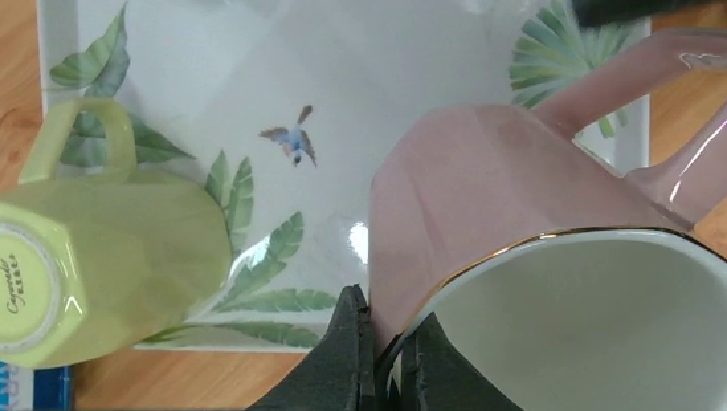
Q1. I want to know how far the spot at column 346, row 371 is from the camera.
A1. 8.9 cm

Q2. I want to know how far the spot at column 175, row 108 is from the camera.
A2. 31.5 cm

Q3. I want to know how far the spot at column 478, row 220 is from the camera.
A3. 11.0 cm

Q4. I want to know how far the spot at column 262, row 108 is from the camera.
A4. 30.8 cm

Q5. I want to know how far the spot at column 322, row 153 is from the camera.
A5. 30.4 cm

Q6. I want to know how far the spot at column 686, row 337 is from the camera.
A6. 13.0 cm

